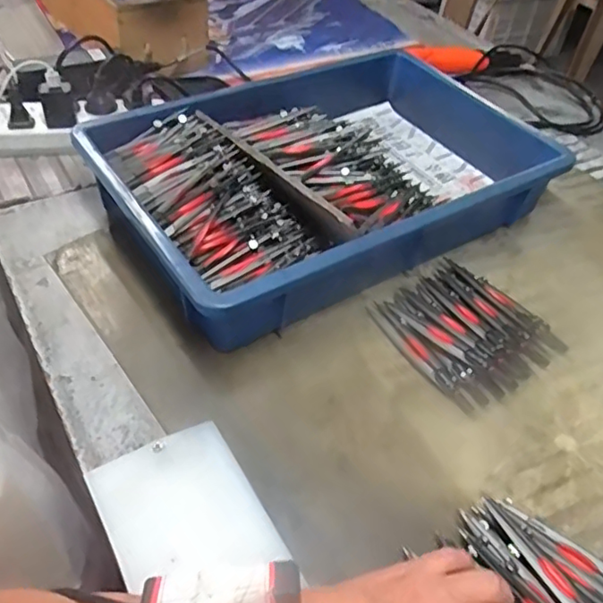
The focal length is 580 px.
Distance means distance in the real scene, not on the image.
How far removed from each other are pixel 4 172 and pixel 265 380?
1.314ft

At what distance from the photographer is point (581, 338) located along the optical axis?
526mm

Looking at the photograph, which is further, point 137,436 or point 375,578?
point 137,436

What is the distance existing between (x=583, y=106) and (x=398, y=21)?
1.186 ft

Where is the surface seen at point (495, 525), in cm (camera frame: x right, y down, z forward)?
(12.6, 14.6, 37.7)

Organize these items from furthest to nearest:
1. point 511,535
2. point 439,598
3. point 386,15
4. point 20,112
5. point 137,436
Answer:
point 386,15
point 20,112
point 137,436
point 511,535
point 439,598

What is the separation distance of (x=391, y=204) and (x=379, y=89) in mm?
277

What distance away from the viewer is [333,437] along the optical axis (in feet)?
1.434

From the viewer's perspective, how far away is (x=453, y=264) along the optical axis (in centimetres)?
57.1

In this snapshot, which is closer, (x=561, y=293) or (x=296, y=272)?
(x=296, y=272)

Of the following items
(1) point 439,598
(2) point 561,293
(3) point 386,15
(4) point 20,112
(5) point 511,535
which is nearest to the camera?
(1) point 439,598

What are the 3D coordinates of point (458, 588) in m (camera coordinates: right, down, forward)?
(0.080, 0.147, 0.296)

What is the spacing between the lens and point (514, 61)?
0.883m

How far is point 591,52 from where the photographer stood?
2218 mm

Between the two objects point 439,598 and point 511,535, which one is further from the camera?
point 511,535

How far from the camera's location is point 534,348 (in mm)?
495

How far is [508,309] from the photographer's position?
521 mm

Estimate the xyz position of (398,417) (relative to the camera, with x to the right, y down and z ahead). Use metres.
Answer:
(0.076, 0.091, 0.455)

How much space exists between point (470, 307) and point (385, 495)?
19.5 centimetres

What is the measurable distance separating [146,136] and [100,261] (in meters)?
0.139

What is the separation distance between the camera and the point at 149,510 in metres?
0.377

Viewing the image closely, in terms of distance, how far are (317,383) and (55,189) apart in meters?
0.362

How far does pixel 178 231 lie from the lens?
51.8 cm
